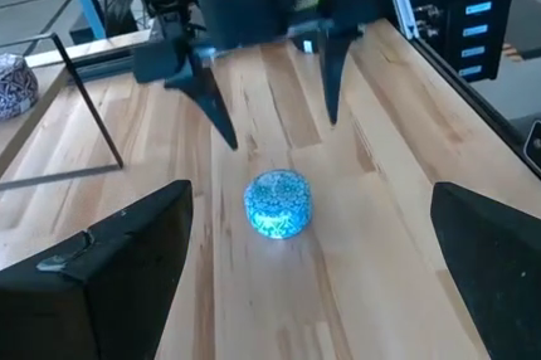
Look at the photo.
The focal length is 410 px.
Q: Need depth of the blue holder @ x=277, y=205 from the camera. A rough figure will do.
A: Its depth is about 0.37 meters.
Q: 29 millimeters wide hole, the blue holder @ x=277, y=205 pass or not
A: nope
